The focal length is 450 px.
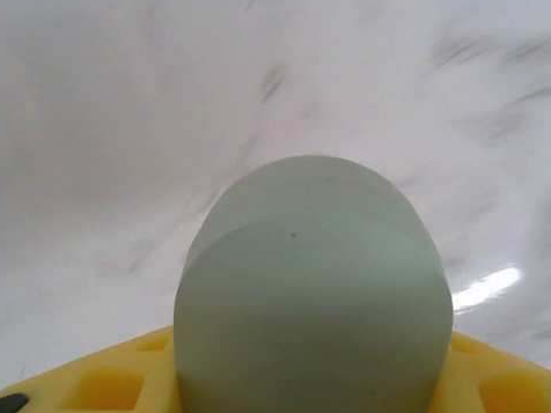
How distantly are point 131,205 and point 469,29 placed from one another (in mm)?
178

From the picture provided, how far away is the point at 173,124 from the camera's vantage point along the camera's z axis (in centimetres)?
19.8

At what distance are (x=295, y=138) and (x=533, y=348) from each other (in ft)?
0.536

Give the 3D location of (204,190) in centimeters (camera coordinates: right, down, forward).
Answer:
(-3.1, -0.7, 20.1)

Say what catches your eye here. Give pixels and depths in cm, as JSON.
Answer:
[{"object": "pale green oval charging case", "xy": [313, 317], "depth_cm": 6.2}]

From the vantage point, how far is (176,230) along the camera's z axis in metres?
0.200

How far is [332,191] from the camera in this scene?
2.67 inches

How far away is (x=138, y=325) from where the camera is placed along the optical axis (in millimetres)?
199

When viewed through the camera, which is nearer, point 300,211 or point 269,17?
point 300,211

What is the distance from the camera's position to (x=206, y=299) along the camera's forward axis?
0.064 m

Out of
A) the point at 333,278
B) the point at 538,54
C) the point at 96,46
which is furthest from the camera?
the point at 538,54

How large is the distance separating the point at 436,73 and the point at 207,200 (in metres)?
0.124

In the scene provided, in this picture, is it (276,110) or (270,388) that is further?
(276,110)

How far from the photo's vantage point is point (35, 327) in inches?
7.63

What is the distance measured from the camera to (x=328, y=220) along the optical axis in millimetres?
61

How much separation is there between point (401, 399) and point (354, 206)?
0.030m

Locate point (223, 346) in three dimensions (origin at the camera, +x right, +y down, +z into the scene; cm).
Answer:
(-0.7, 2.0, 6.5)

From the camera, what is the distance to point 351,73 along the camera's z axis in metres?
0.207
